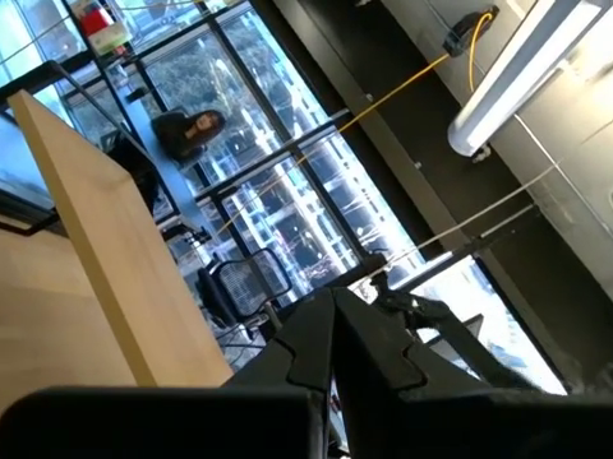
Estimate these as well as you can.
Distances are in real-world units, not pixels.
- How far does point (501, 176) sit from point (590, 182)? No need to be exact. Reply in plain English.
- The distance is about 0.7 m.
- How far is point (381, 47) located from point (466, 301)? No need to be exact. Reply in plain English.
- The distance is about 2.3 m.
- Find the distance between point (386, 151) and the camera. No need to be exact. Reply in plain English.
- Around 3.5 m.
